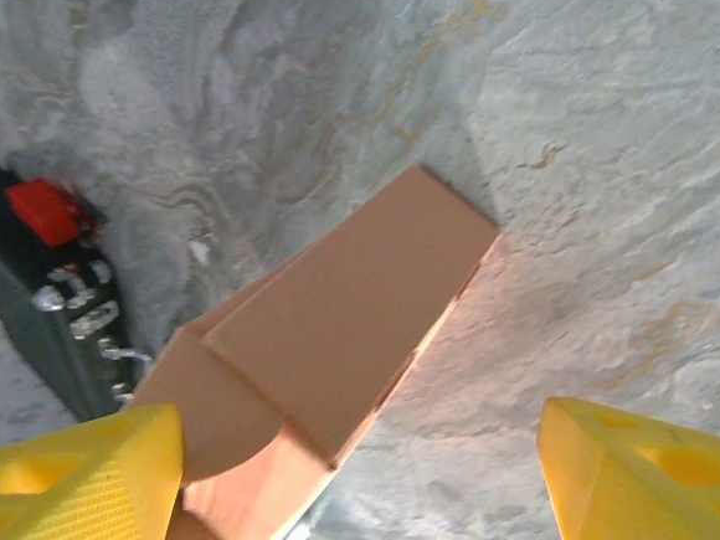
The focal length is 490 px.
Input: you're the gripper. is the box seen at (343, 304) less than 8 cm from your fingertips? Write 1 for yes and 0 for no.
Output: 1
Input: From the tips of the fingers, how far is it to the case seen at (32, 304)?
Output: 42.8 cm
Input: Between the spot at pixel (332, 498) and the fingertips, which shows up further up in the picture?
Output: the fingertips
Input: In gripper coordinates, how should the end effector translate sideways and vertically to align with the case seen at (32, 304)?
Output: left 28.0 cm; down 15.4 cm
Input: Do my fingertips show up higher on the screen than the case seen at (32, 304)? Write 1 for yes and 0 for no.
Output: 0
